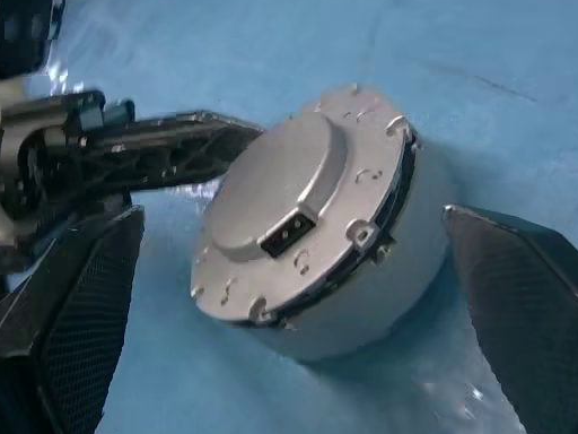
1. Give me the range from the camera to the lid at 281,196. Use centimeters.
14.0
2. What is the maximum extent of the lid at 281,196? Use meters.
0.090
